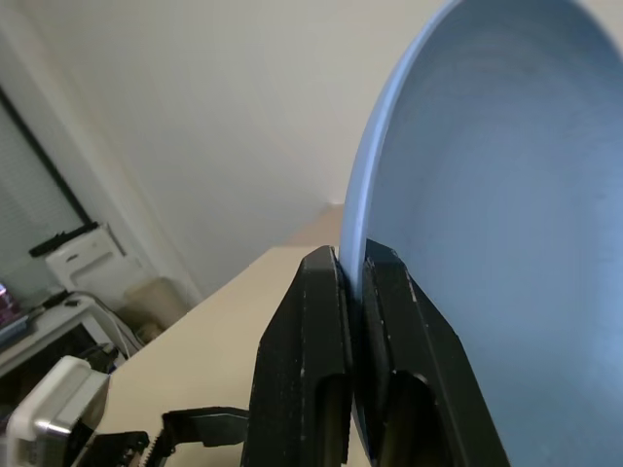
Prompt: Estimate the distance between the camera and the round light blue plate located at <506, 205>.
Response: Roughly 143 millimetres from the viewpoint.

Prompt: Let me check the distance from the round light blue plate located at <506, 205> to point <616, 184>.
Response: Best guess: 63 millimetres.

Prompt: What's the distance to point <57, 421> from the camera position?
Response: 193 millimetres, roughly.

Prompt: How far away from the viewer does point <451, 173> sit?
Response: About 126 millimetres.

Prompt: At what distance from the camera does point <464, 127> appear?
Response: Approximately 129 millimetres.

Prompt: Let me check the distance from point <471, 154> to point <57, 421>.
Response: Close to 229 millimetres.

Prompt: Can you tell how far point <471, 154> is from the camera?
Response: The depth is 132 millimetres.

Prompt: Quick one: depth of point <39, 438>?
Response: Depth: 189 millimetres.

